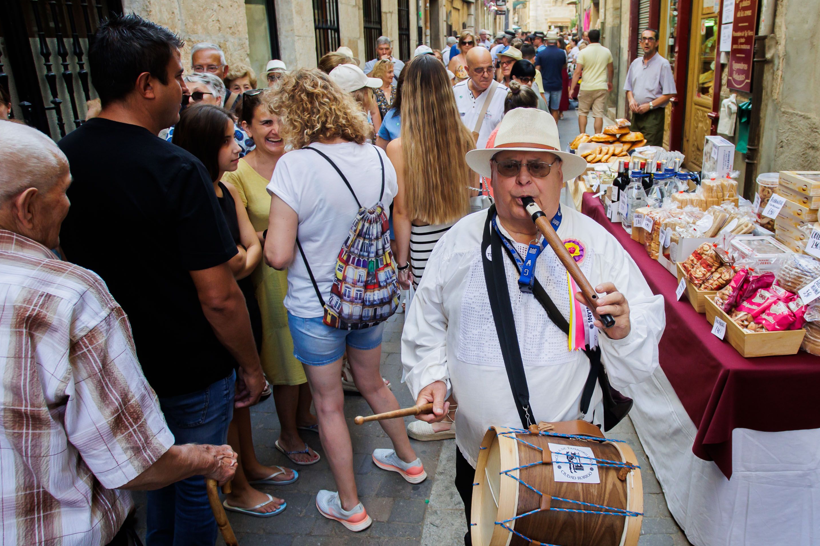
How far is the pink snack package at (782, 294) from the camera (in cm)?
251.0
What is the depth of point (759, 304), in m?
2.547
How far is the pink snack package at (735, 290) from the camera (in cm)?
265.8
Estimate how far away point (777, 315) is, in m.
2.443
